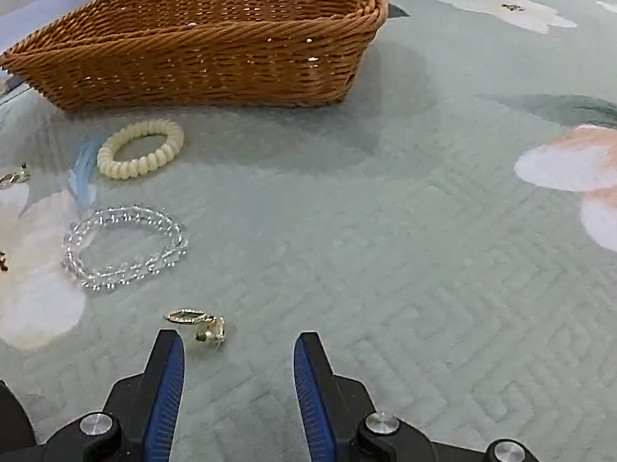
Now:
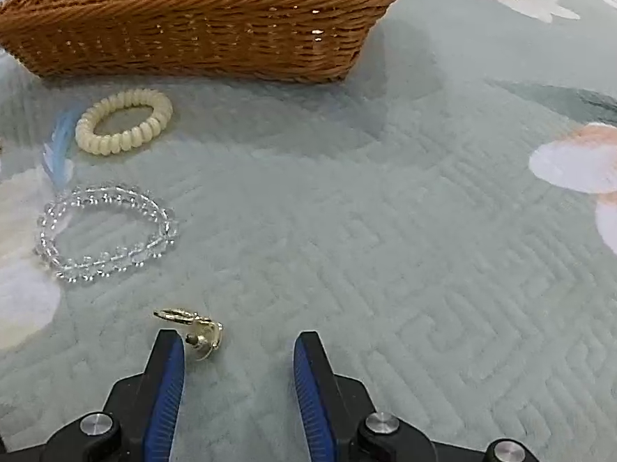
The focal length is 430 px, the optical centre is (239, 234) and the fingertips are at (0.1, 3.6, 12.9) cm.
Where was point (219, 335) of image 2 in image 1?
[223, 329]
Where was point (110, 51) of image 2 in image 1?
[126, 84]
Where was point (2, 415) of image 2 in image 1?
[31, 404]
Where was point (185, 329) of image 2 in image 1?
[192, 328]
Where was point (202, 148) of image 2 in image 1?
[211, 170]
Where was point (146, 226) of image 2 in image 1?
[161, 239]
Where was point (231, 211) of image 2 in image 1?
[236, 225]
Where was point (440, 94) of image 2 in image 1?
[434, 110]
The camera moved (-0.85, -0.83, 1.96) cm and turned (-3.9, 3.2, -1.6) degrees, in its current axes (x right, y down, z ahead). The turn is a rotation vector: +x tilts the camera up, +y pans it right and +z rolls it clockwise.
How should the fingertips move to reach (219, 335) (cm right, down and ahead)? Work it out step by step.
In image 1: (223, 329)
Lens distortion: small
Corrected for the turn = (223, 329) rotated by (3.9, -3.2, 1.6) degrees = (197, 298)
Disparity in y = 298 - 335 = -37 px
Pixels from centre = 298 - 234 = 64 px
Depth = (focal length * move down - pixels from centre * move ahead) / disparity = (430 * (-0.83) - 64 * 1.96) / (-37) = (-356.9 - 125.44) / (-37) = -482.34 / (-37) = 13.0 cm
Right of the camera = (x - centre x) * depth / focal length = (219 - 239) * 13.0 / 430 = -0.6 cm
Down from the camera = (y - centre y) * depth / focal length = (335 - 234) * 13.0 / 430 = 3.1 cm
Offset = (right, down, depth) - fingertips = (-0.6, 3.1, 13.0) - (0.1, 3.6, 12.9) = (-0.7, -0.5, 0.1) cm
Would closing now pinch that exact spot? yes
